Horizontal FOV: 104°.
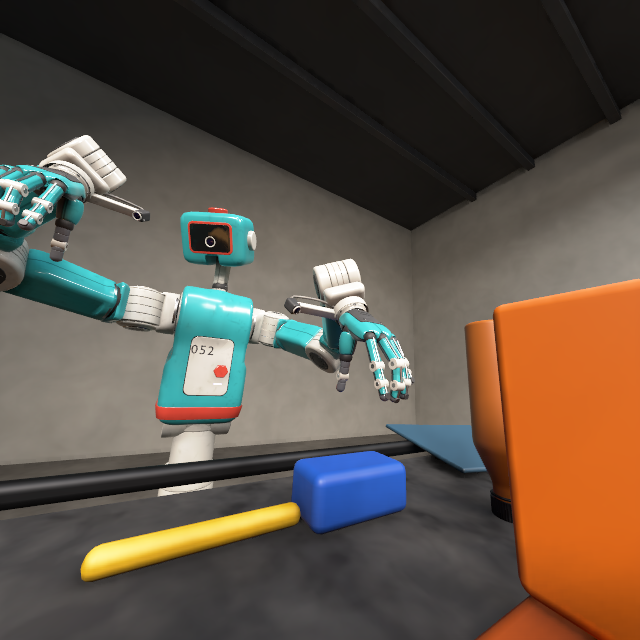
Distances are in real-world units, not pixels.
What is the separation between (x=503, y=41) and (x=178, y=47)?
3.616m

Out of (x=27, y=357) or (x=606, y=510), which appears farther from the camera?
(x=27, y=357)

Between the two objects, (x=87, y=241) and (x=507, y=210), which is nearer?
(x=87, y=241)

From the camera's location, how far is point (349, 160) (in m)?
4.214

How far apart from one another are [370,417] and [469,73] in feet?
16.589

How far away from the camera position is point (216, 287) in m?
0.615

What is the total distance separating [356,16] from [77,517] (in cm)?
406.2

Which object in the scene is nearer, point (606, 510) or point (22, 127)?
point (606, 510)

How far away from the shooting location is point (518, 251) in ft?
13.030

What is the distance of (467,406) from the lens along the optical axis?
4.264m

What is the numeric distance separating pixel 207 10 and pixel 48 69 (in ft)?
7.343

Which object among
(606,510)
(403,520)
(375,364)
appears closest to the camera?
(606,510)

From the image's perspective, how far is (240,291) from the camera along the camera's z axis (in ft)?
12.215

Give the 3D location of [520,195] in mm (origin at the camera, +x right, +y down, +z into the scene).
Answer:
(3306, -2053, 4079)

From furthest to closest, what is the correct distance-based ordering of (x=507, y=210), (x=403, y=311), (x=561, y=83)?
(x=403, y=311), (x=507, y=210), (x=561, y=83)

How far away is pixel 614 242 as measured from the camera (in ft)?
10.078

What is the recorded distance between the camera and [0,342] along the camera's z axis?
2.446 m

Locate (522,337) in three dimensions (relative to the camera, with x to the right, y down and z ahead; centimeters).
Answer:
(13.6, 1.2, 16.6)

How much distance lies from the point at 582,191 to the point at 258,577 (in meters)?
5.265

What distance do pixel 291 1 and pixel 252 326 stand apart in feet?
12.067

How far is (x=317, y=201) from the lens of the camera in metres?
4.753

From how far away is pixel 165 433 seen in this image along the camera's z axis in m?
0.529

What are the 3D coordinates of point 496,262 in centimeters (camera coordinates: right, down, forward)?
(302.0, -98.4, 423.4)
